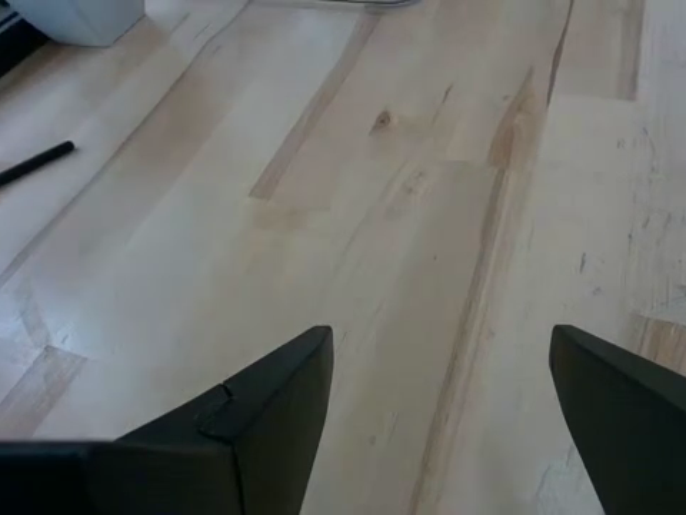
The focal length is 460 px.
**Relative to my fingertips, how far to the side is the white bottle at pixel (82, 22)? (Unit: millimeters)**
I'd say 222 millimeters to the left.

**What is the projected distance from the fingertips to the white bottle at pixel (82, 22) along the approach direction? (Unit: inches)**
Close to 9.4 inches.

